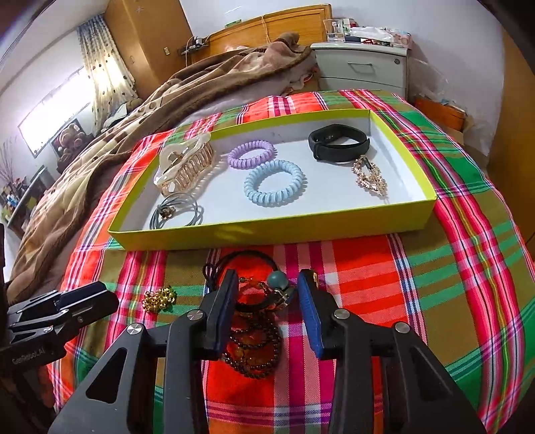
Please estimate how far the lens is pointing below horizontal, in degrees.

49 degrees.

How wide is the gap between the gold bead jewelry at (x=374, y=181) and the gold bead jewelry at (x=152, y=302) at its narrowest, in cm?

17.2 cm.

